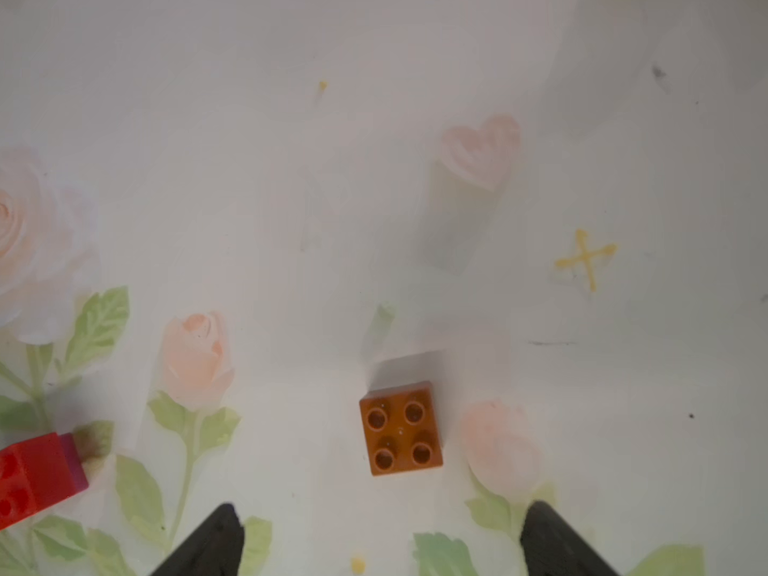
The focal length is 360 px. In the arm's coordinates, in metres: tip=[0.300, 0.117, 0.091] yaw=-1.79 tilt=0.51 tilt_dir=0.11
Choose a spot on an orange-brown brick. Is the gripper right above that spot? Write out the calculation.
Orange-brown brick: pixel (401, 429)
Where the gripper would land: (408, 439)
Offset right in the image ≈ -0.003 m
Offset up in the image ≈ 0.004 m
Image right, in the arm's axes = (cos(yaw), sin(yaw)) = (cos(-1.79), sin(-1.79)) = (-0.217, -0.976)
Image up, in the arm's axes = (-sin(yaw), cos(yaw)) = (0.976, -0.217)
Move = offset right × image right + offset up × image up = -0.003 × (-0.217, -0.976) + 0.004 × (0.976, -0.217) = (0.005, 0.002) m
Goal = tip + move = (0.300, 0.117) + (0.005, 0.002) = (0.305, 0.119) m
Distance to move = √(0.005² + 0.002²) = 0.005 m
Lined up (within 0.02 m)? 0.005 < 0.02, so yes
